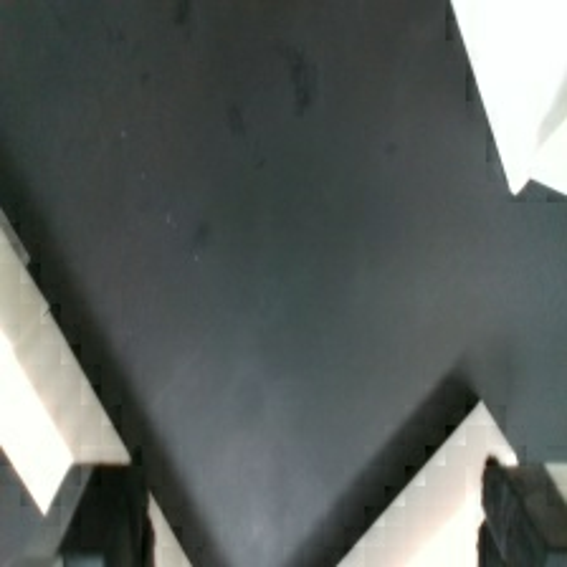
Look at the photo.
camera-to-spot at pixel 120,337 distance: 19.4 cm
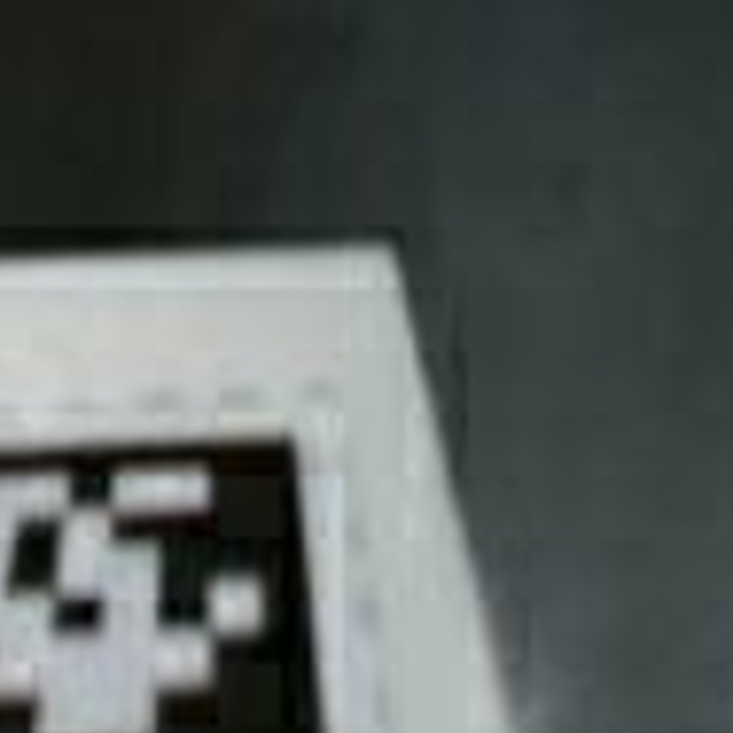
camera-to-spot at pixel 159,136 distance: 13.5 cm
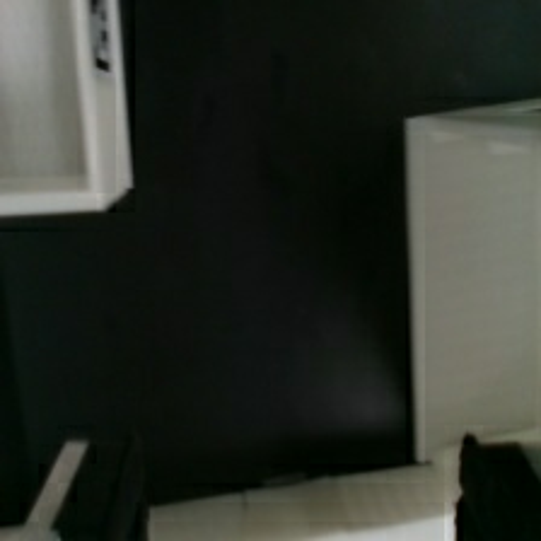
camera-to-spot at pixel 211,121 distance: 19.5 cm
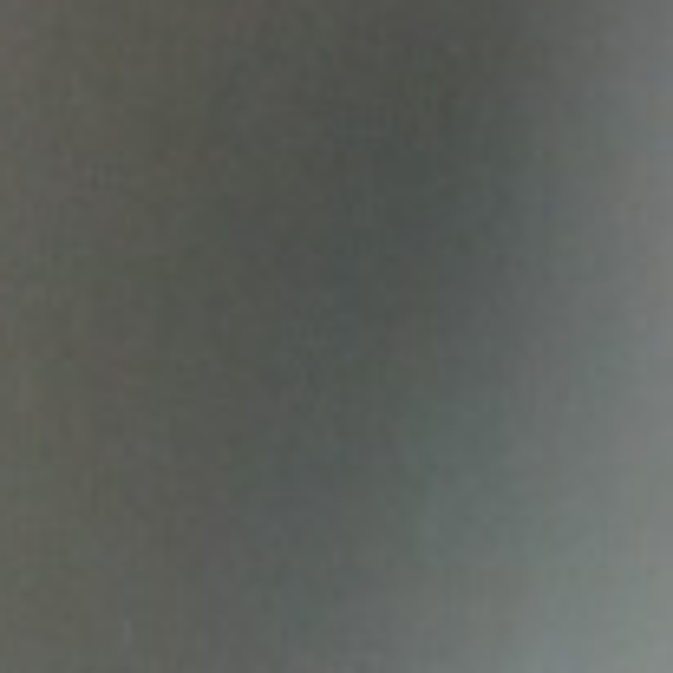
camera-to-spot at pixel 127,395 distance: 15.5 cm
